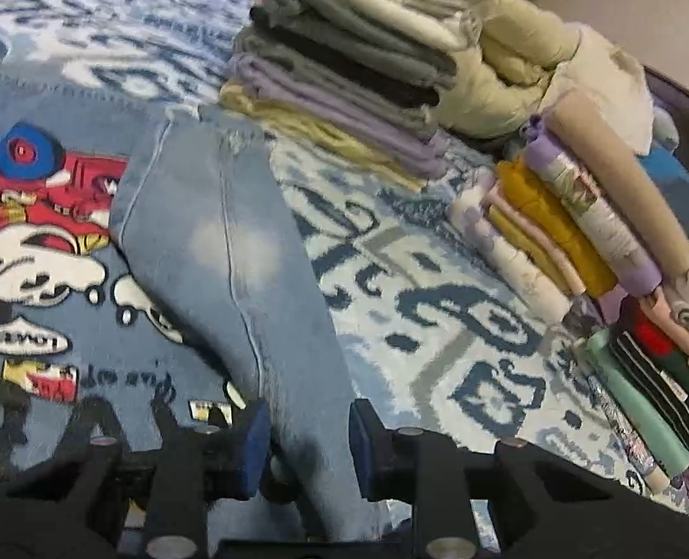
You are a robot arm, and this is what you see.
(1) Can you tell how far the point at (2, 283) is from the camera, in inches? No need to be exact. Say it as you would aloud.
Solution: Seven inches
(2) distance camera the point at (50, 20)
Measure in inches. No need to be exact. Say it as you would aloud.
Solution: Fifteen inches
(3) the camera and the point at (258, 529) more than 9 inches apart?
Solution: Nope
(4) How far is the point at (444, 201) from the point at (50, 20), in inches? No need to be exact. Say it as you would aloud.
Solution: Twenty-one inches
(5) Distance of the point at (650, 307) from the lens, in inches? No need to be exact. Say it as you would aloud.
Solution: Seventeen inches
